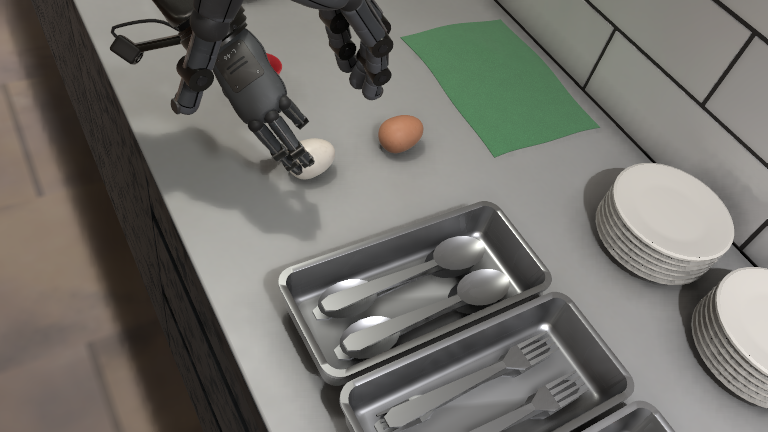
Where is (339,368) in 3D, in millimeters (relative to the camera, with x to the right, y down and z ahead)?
(-41, 141, 617)

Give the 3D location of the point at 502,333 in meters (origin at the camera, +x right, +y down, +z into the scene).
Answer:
(0.116, 0.115, 0.653)

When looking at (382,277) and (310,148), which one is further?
(310,148)

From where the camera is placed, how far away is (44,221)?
5.429 feet

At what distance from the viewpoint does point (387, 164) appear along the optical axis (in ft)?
2.611

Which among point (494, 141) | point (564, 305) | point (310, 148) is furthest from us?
point (494, 141)

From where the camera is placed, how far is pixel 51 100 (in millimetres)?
1908

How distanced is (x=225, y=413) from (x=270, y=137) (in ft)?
1.657

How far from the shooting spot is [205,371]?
1.025m

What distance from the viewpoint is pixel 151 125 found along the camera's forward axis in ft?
2.516

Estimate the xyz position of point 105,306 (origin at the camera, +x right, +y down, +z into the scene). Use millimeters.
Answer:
(-641, 208, 1543)

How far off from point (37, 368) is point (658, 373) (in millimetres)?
1271

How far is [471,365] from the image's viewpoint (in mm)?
644

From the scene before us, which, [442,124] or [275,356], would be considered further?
[442,124]

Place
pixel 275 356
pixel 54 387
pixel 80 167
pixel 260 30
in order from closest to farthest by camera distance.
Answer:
pixel 275 356 < pixel 260 30 < pixel 54 387 < pixel 80 167

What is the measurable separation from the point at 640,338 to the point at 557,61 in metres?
0.454

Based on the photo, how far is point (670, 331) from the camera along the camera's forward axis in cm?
71.6

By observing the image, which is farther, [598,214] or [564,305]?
[598,214]

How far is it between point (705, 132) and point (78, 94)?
131.7 centimetres

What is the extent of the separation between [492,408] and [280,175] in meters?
0.340

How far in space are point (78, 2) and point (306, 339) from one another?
1.936 ft

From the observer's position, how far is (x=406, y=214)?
0.752 meters

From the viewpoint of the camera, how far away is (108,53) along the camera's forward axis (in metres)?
0.829
